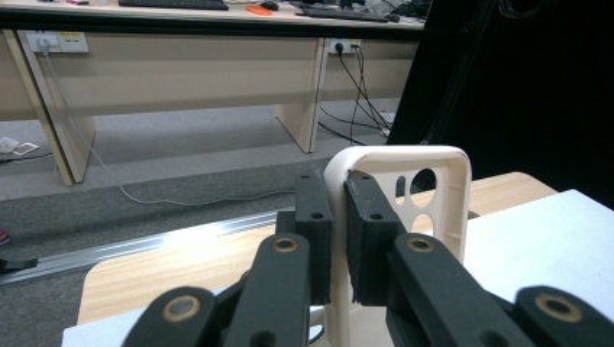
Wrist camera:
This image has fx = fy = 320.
### Looking at this photo, what's the depth of the case @ (442, 197)?
Approximately 0.18 metres

### Work out how far the spot at (81, 65) is from the camera's viewpoint.
Approximately 1.22 metres

### How far back from the lens is the spot at (184, 226)?
Approximately 1.30 metres

